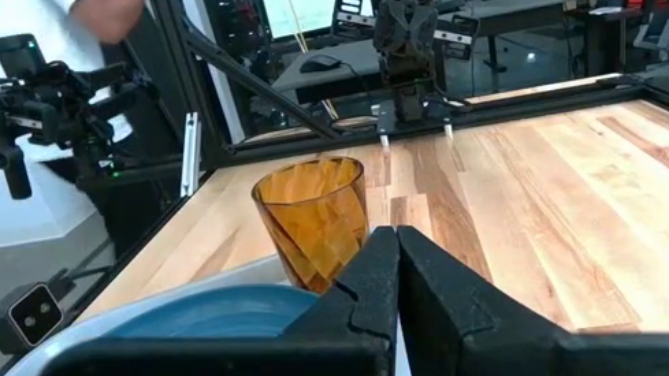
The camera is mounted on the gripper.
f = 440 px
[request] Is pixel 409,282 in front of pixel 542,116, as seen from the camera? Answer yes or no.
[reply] Yes.
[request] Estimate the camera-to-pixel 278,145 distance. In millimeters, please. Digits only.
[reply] 822
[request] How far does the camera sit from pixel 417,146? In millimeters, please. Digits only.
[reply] 700
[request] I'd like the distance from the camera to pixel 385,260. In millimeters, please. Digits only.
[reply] 84
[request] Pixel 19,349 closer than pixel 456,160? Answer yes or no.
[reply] Yes.
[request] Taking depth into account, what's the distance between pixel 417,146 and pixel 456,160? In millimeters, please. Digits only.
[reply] 92
